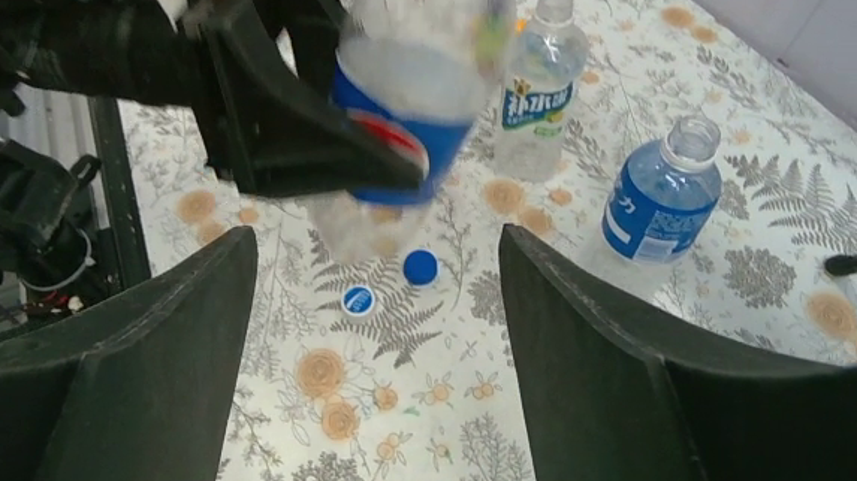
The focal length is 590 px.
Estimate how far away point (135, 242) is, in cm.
56.4
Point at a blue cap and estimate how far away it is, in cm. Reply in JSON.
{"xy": [421, 268], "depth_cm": 52.2}
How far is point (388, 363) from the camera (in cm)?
47.9
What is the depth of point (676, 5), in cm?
73.4
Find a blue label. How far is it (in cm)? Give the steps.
Pixel: (643, 230)
Opposite edges: (609, 201), (694, 240)
Size in the image = sqrt((694 - 609)**2 + (240 - 201)**2) = 94 px
True size ~ 6.0 cm
Depth = focal length * true size / size in the image = 590 * 6.0 / 94 = 37.7 cm
